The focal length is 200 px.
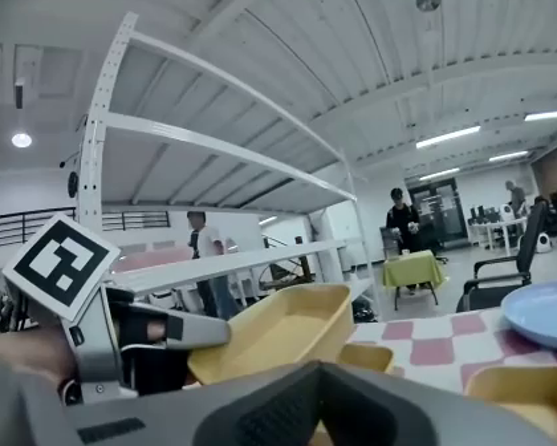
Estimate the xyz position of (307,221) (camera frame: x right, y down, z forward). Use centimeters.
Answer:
(31.7, -2.7, 228.6)

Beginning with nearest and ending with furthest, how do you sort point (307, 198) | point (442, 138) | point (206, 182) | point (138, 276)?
point (138, 276) → point (206, 182) → point (307, 198) → point (442, 138)

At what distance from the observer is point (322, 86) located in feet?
7.563

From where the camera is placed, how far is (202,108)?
106.5cm

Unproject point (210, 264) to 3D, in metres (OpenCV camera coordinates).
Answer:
(-0.200, 0.115, 0.577)

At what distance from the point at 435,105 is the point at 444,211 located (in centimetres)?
268.0

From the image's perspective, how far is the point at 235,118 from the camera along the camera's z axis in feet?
3.988

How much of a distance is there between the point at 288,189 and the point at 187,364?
4.114 ft

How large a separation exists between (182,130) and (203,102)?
514 millimetres

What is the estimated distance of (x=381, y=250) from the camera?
4.379 metres

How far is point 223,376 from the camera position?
0.162 metres

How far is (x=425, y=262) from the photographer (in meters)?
1.885

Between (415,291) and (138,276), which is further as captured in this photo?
(415,291)

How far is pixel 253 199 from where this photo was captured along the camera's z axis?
4.697 feet

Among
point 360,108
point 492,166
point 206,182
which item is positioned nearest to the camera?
point 206,182

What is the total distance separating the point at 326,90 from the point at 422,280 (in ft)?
8.604

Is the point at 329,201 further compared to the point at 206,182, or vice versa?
the point at 329,201

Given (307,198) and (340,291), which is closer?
(340,291)

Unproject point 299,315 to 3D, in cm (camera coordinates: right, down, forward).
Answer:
(2.3, 11.6, 23.5)

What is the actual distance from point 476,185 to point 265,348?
5867 mm

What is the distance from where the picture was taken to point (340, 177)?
13.895 feet

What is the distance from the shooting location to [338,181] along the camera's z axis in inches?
166.88

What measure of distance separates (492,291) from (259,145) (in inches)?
74.66
